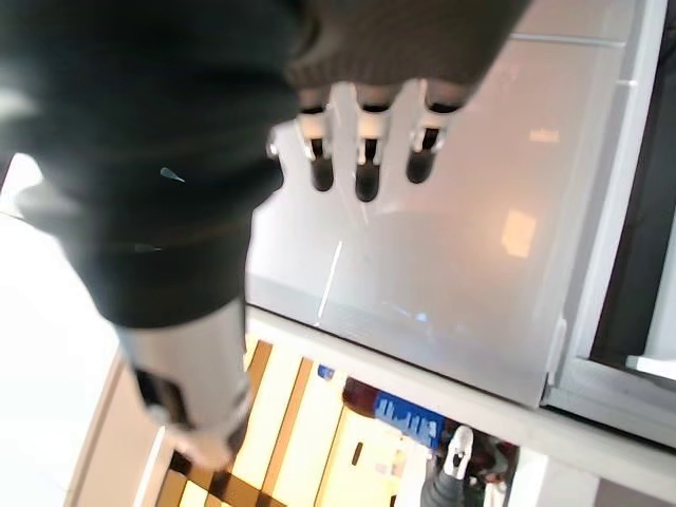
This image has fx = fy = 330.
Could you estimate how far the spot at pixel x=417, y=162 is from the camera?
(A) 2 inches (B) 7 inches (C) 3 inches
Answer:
B
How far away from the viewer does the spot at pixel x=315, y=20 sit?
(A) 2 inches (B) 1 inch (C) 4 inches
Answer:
A
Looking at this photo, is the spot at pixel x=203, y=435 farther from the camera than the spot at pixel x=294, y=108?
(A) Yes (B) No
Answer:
A
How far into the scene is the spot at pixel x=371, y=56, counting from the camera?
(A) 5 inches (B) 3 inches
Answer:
B
